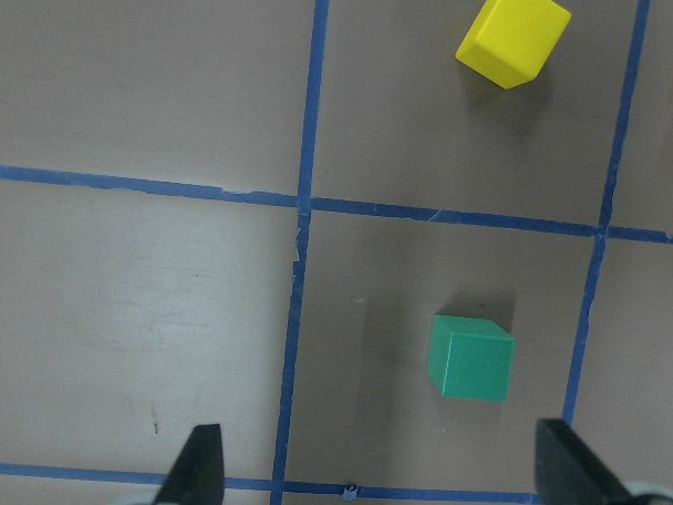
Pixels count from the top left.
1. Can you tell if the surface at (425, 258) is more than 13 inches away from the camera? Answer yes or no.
Yes
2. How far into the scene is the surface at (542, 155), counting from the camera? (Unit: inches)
15.8 inches
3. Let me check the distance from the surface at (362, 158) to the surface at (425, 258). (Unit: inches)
3.7 inches
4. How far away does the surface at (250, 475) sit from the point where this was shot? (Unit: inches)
16.9 inches
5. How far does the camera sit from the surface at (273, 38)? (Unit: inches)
14.7 inches
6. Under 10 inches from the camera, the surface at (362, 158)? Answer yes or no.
No
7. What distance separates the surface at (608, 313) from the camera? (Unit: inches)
16.7 inches
